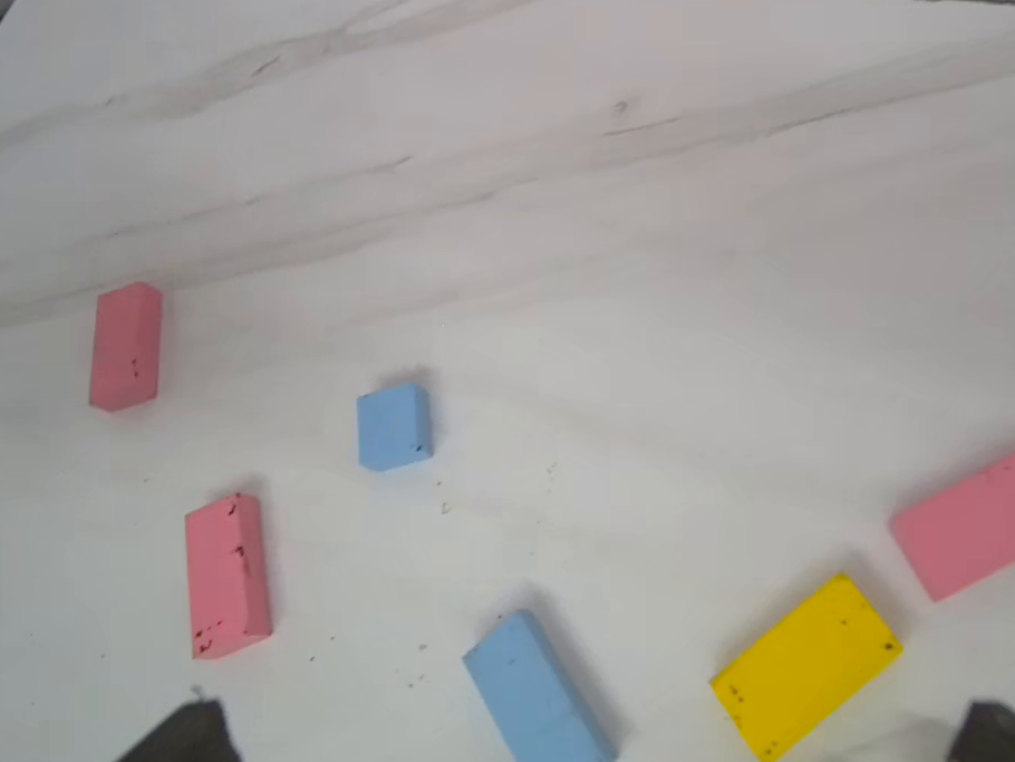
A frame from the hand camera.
**Question:** If the image's left-right axis were reversed, which side of the blue block at <561, 751> would the yellow block at <822, 653> be on: right or left?
**Answer:** left

**Question:** To bring the yellow block at <822, 653> to the middle of the view, should the viewport pan right or left?
**Answer:** right

